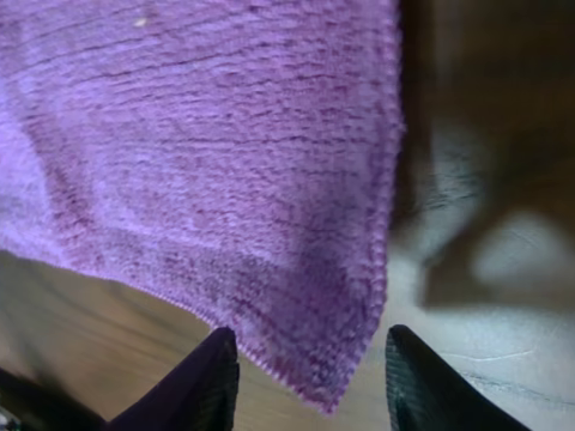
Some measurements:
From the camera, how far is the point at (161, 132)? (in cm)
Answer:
about 11.6 cm
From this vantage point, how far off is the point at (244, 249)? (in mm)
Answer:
about 117 mm
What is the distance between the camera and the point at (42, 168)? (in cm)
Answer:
about 16.3 cm
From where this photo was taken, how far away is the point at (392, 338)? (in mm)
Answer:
about 88 mm
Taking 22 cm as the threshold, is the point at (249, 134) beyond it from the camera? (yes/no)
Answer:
no
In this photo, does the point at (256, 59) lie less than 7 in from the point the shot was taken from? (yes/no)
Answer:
yes
